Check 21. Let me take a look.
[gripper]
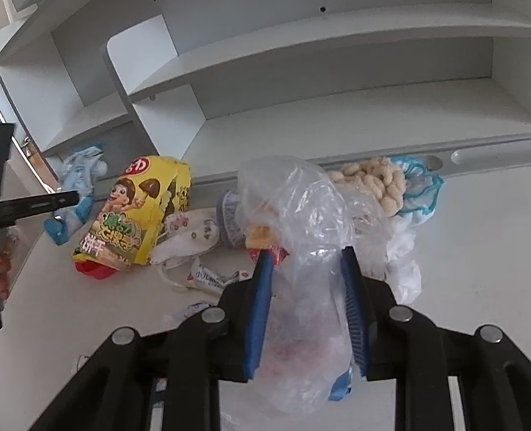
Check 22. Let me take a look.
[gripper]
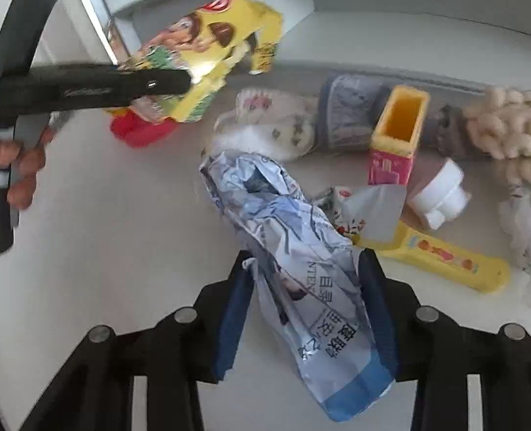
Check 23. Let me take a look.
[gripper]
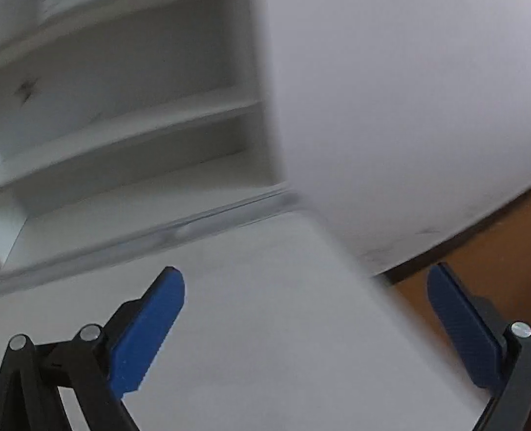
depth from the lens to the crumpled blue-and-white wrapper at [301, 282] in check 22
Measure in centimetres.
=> 10 cm
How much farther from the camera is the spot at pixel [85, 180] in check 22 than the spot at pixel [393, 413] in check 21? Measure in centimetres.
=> 12 cm
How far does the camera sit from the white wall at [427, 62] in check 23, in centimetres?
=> 63 cm
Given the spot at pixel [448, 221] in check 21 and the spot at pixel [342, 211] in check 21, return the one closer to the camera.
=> the spot at pixel [342, 211] in check 21
